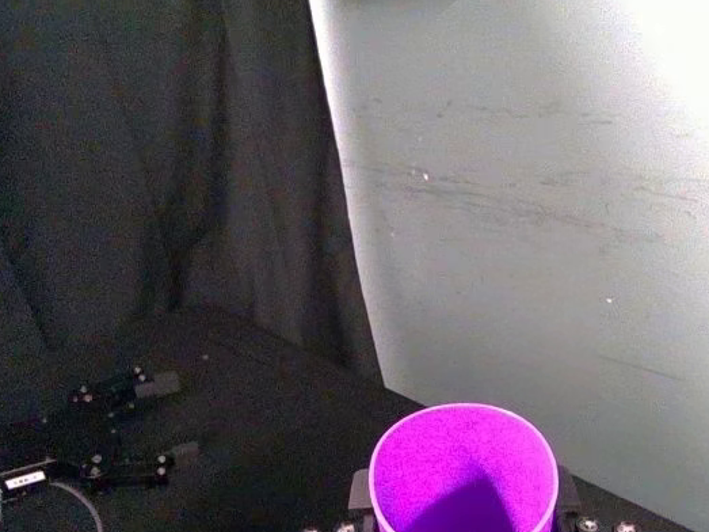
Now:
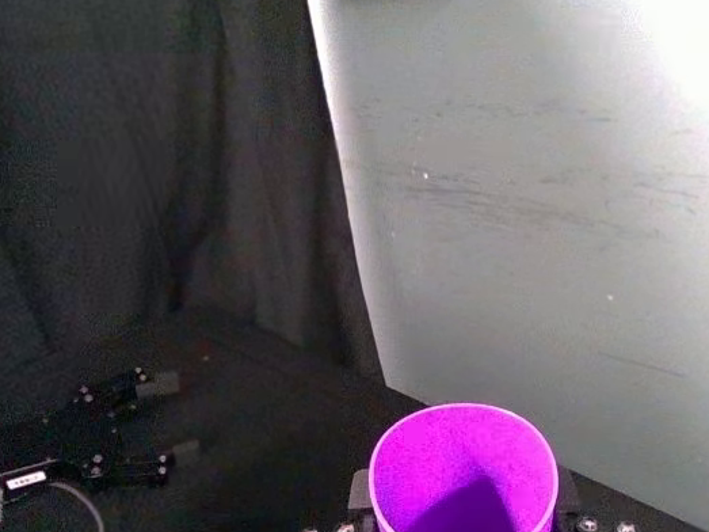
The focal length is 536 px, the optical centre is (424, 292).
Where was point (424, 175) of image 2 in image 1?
[424, 176]
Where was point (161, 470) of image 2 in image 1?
[161, 470]
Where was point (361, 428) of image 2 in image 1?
[359, 429]
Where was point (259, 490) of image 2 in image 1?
[258, 491]
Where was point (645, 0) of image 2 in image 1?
[647, 5]
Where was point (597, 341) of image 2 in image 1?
[595, 343]
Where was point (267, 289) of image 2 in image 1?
[266, 288]
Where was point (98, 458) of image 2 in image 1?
[97, 458]
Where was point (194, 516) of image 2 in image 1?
[193, 516]
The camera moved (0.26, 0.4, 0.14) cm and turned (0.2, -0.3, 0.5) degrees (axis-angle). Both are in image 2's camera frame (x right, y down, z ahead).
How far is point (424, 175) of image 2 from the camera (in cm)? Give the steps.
Match in image 1: (424, 176)
Lens distortion: small
With the camera's turn undone = (424, 176) rotated by (-0.2, 0.3, -0.5) degrees = (426, 178)
Shift in y = 178 - 175 = 3 px, too small to triangulate
Depth ≈ 87.4 cm
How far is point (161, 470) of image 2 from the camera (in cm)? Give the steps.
Match in image 1: (161, 470)
Lens distortion: small
With the camera's turn undone = (161, 470) rotated by (-0.2, 0.3, -0.5) degrees = (166, 474)
Shift in x = 166 - 161 = 5 px, too small to triangulate
Depth ≈ 39.1 cm
